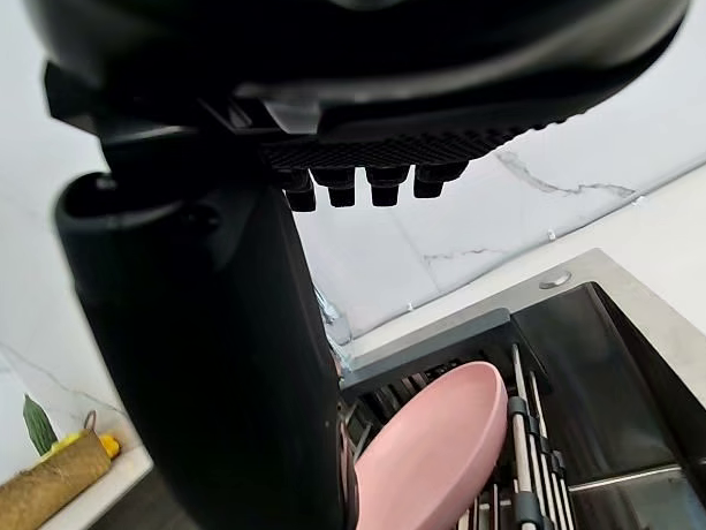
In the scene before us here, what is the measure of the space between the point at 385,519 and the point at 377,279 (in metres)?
0.315

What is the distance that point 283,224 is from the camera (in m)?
0.060

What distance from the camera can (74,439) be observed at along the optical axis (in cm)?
83.2

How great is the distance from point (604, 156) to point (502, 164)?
0.108 m

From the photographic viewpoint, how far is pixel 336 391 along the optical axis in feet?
0.247

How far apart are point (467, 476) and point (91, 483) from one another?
0.968 m

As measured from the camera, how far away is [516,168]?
0.428 metres

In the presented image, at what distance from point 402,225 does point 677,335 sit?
1.090ft

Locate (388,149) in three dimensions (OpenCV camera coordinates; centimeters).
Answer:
(0.7, -2.3, 6.9)

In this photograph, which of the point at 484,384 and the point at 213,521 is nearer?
the point at 213,521

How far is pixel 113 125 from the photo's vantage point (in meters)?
0.051

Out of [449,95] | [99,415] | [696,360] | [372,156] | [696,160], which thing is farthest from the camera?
[99,415]

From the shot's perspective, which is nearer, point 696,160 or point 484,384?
point 484,384

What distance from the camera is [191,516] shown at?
6.2 centimetres

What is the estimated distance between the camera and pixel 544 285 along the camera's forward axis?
1.148 ft

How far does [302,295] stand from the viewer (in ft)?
0.205

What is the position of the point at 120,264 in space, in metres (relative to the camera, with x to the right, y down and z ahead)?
(-0.030, 0.000, 0.046)

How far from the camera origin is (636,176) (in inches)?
15.36

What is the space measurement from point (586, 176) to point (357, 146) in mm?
442

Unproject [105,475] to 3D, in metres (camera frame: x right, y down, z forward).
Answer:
(-0.572, 0.486, 0.815)

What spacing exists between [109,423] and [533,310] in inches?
39.58

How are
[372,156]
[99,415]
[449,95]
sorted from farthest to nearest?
[99,415], [372,156], [449,95]

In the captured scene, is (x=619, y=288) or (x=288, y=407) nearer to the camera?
(x=288, y=407)
